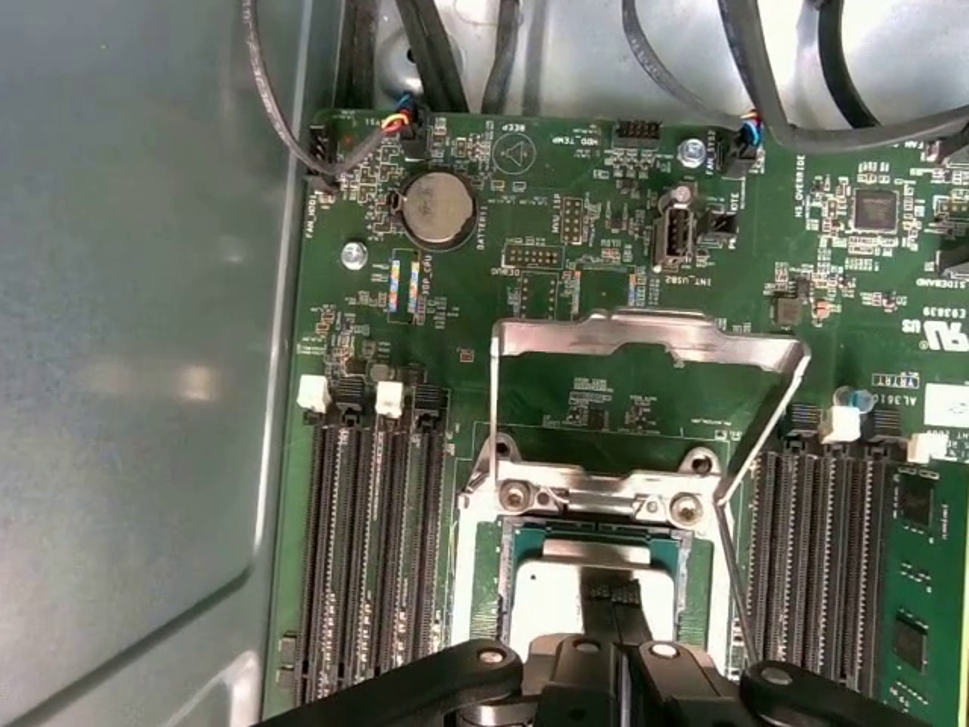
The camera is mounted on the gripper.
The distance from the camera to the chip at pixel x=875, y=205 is 16 cm.
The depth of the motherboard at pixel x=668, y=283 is 17 cm.
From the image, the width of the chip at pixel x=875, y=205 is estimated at 1 cm.
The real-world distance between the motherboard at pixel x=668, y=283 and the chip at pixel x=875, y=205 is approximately 6 cm.
